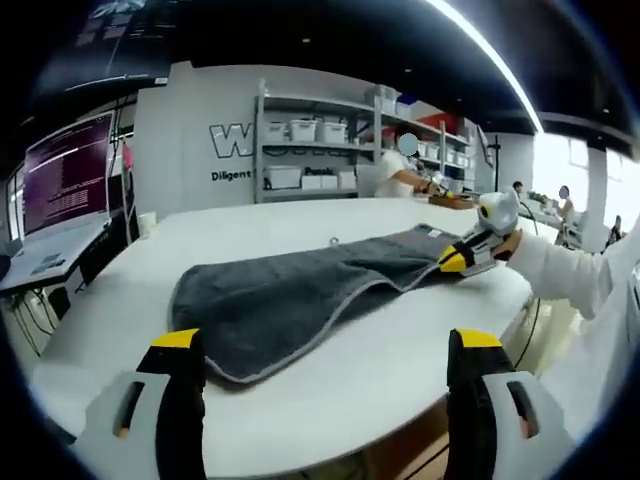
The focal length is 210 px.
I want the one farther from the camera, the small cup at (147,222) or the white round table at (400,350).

The small cup.

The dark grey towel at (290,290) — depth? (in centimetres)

27.6 centimetres.

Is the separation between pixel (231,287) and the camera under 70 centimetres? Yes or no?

Yes.

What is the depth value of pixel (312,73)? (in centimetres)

250.3 centimetres.

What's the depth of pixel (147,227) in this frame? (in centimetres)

55.3 centimetres.

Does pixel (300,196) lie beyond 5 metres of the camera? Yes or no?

No.

